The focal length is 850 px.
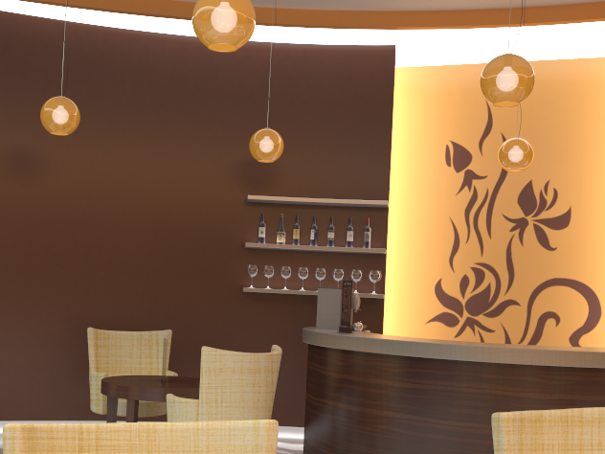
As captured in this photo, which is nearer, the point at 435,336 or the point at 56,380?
the point at 56,380

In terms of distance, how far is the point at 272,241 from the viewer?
26.9 ft

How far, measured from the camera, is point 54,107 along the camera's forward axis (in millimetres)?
6276

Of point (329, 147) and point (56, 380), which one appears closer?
point (56, 380)

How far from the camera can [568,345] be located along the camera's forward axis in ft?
27.4

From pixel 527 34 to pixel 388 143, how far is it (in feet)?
5.25

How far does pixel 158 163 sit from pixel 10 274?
1.73 m

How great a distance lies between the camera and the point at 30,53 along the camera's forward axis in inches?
304

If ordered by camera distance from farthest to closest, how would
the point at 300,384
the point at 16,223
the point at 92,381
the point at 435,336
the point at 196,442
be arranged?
the point at 435,336 > the point at 300,384 > the point at 16,223 > the point at 92,381 > the point at 196,442

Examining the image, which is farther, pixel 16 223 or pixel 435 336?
pixel 435 336

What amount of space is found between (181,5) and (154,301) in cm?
274

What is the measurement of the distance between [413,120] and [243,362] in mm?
4496

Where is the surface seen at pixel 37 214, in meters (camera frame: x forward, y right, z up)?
(7.66, -2.43, 0.12)

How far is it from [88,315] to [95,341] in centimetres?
95

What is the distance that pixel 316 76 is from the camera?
8343mm

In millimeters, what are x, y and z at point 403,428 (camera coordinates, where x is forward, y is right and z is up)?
(5564, 663, -1325)

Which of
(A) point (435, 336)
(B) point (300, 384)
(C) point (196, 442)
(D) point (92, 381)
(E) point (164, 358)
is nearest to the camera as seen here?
(C) point (196, 442)

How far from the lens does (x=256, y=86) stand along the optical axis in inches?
327

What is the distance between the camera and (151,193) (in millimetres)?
8031

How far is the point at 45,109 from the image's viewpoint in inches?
248

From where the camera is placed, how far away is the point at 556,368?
538 centimetres

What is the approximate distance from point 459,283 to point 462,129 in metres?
1.57

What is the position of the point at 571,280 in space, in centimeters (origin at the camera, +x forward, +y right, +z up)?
(840, 260, -52)
